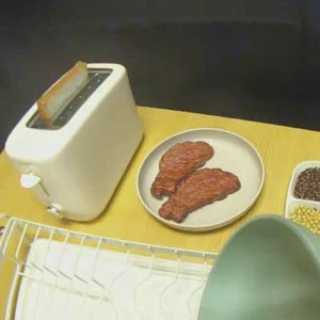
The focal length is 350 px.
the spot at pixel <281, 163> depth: 57 cm
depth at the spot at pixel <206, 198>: 53 cm
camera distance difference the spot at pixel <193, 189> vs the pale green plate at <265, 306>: 33 cm
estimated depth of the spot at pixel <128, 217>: 56 cm
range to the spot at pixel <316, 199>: 49 cm
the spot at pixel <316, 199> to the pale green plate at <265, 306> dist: 32 cm
